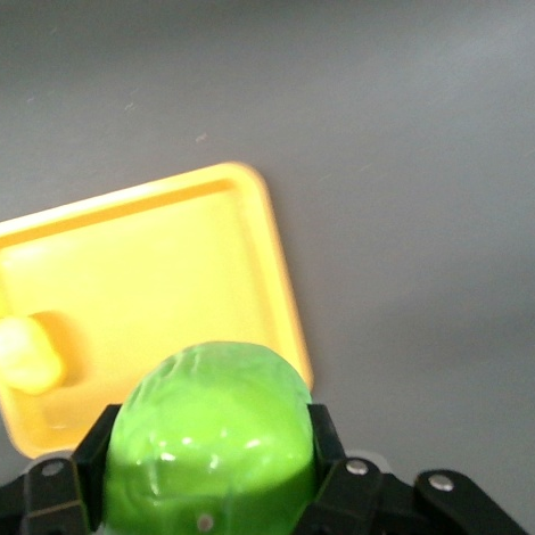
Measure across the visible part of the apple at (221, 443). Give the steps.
Real span ≈ 5.9 cm
Endpoints: (108, 443), (314, 443)
Apparent span = 314 - 108 = 206 px
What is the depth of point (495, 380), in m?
0.467
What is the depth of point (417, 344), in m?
0.465
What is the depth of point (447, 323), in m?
0.461
